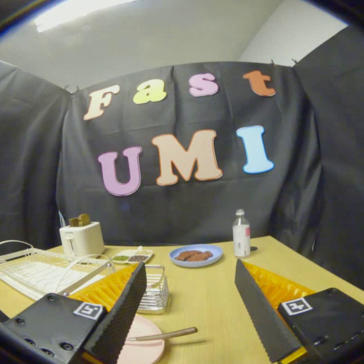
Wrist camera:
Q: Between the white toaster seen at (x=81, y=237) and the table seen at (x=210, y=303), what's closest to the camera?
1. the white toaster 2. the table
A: 2
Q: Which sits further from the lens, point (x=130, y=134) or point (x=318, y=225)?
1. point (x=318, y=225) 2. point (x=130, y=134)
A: 2
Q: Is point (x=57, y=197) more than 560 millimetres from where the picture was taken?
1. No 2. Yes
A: 2
